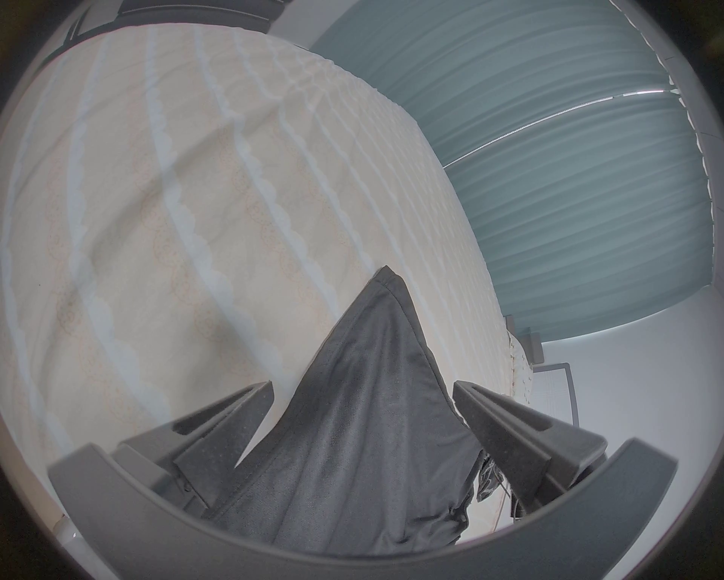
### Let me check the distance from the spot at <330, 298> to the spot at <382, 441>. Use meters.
0.16 m

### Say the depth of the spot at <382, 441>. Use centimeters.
17 cm

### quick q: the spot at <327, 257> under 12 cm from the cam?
nope

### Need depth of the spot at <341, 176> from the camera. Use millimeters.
237 mm

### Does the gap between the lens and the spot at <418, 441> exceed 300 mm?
nope

